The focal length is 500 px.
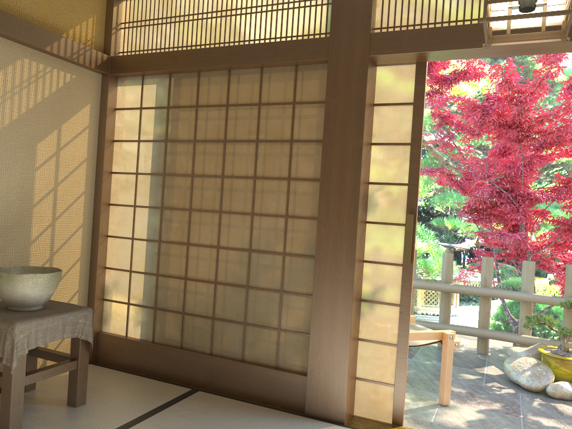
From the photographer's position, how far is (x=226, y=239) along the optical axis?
3457 mm

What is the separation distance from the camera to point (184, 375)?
352 cm

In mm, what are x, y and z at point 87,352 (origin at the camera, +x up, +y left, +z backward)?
(-839, 1210, -3019)

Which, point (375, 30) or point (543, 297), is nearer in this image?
point (375, 30)

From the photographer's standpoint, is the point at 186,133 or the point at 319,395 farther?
the point at 186,133

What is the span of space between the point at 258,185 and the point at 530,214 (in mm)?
3952

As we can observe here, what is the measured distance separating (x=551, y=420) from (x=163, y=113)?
3.59 metres

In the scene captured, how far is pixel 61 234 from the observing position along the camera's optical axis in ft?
11.8

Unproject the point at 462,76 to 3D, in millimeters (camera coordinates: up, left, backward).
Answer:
(1651, -2105, -5915)

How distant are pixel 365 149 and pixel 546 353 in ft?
9.11

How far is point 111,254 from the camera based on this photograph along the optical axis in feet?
12.7

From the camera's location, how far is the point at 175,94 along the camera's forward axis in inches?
144

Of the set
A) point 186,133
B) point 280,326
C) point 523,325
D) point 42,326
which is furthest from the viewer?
point 523,325

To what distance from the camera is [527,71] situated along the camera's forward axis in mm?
8414

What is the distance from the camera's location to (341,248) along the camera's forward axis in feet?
9.90

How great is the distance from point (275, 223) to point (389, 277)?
0.81 m

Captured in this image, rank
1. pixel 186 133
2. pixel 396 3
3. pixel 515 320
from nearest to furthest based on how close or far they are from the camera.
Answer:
pixel 396 3, pixel 186 133, pixel 515 320

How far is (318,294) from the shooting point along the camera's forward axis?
307 cm

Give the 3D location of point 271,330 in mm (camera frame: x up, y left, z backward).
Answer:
(-773, 99, -3302)

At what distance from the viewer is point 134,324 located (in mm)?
3774

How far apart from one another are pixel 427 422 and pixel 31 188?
10.2ft

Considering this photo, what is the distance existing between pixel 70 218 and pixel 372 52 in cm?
243
